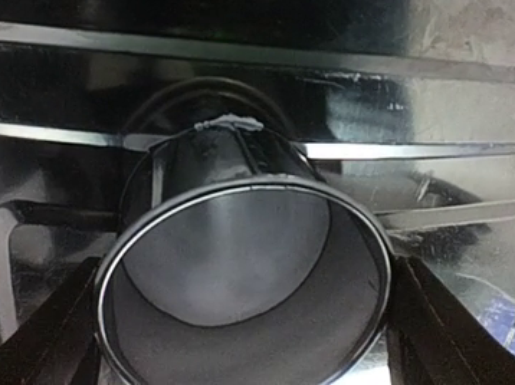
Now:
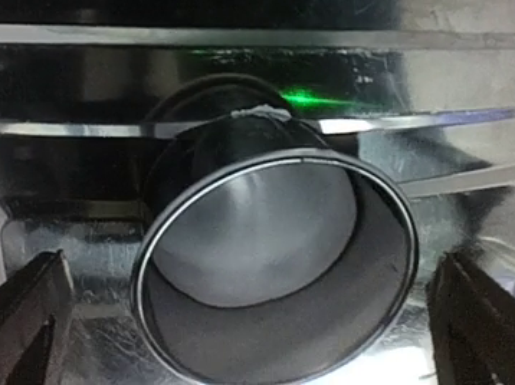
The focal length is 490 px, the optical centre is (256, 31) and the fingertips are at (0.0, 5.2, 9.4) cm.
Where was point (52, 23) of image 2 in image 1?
[69, 26]
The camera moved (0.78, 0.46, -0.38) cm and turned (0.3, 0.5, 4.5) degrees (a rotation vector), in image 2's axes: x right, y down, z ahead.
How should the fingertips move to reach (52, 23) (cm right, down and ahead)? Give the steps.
Match in image 1: (69, 26)
Lens distortion: too large to triangulate
Estimated depth ~ 10.7 cm
Right of the camera ~ -4.7 cm
Down from the camera ~ -0.2 cm
Offset = (right, down, depth) - fingertips = (-4.7, -0.2, 10.7) - (0.0, 5.2, 9.4) = (-4.7, -5.4, 1.3) cm
Between the fingers? no
